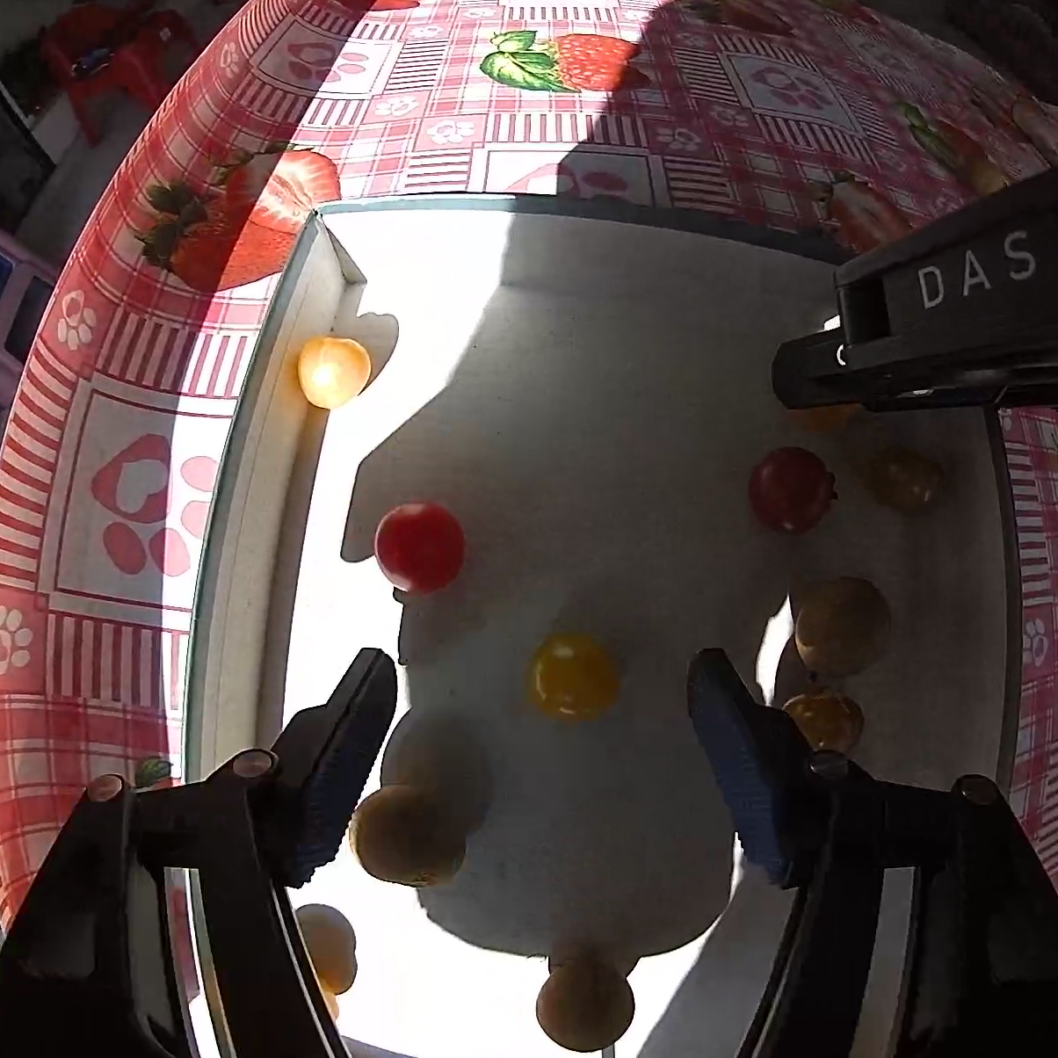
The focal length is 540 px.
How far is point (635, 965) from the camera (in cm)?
11.0
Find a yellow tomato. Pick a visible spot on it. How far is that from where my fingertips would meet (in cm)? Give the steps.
Where the fingertips would meet: pixel (540, 656), depth ≈ 13.1 cm
Yellow tomato: pixel (573, 675), depth ≈ 11.8 cm
Forward = object depth − fingertip depth = 11.8 − 13.1 = -1.3 cm
Right of the fingertips ≈ 0.7 cm
Down from the fingertips ≈ 0.1 cm
Straight-line distance = √(forward² + right² + down²) = √((-1.3)² + 0.7² + 0.1²) = 1.5 cm
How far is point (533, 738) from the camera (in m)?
0.13
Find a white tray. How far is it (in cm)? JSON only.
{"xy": [246, 532], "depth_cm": 12.1}
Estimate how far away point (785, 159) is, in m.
0.19
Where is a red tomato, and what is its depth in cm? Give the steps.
Pixel: (419, 546)
Edges: (420, 502), (420, 596)
Size in pixels = 596 − 502 = 94 px
Actual size ≈ 2.2 cm
Depth = focal length × actual size / size in pixels = 540 × 2.2 / 94 = 12.6 cm
